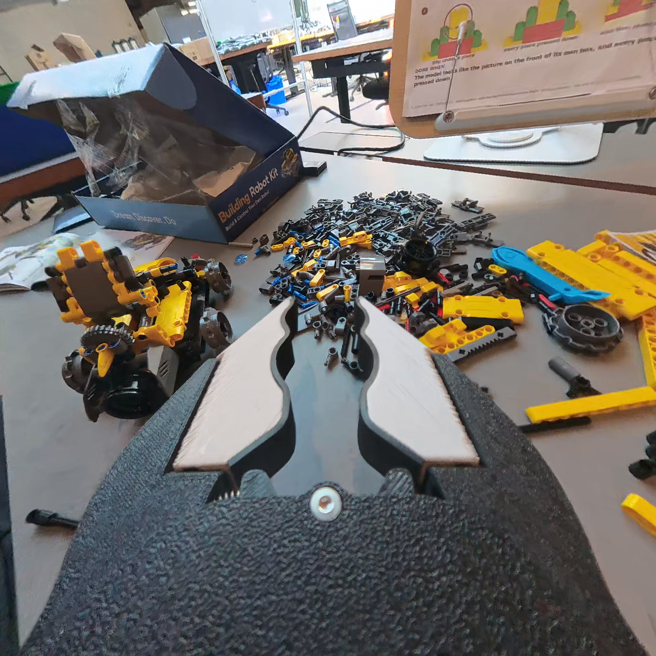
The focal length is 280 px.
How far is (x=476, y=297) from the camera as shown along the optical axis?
227 mm

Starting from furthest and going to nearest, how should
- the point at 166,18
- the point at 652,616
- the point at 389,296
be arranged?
1. the point at 166,18
2. the point at 389,296
3. the point at 652,616

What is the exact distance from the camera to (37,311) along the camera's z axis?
35.0 cm

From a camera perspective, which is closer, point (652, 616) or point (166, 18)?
point (652, 616)

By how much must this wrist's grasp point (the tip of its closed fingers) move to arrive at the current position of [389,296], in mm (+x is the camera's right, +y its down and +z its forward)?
(56, -15, 96)

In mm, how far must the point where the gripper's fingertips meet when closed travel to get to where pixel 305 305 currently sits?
110

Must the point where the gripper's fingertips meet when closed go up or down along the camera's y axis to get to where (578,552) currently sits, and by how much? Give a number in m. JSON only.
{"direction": "down", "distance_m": 0.054}

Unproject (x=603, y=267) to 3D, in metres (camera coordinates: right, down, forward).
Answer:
(0.211, -0.046, 0.211)

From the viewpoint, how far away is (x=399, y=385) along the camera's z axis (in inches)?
3.29

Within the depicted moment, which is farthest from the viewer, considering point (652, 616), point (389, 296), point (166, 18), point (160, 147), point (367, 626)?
point (166, 18)

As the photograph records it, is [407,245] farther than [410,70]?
No

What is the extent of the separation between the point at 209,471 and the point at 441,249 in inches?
11.03

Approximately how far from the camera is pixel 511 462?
0.207ft

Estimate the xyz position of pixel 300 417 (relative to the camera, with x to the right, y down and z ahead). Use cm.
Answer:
(-1.9, 6.3, 19.3)

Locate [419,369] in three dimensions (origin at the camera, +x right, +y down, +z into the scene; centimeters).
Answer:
(3.0, 1.3, 8.9)

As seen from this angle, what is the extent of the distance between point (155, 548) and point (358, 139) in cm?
69.8

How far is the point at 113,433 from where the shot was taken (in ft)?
0.69

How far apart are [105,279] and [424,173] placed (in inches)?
16.79

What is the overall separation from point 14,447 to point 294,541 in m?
0.30

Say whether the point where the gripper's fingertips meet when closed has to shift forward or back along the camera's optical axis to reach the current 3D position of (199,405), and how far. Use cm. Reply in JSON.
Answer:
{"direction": "back", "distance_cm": 7.7}

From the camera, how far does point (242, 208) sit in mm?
381

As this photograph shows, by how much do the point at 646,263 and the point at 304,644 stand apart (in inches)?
11.95

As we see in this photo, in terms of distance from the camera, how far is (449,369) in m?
0.09

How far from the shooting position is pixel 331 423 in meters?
0.19

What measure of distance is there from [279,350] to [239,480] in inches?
1.74

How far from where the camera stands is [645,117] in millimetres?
293

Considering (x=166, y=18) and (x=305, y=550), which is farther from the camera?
(x=166, y=18)
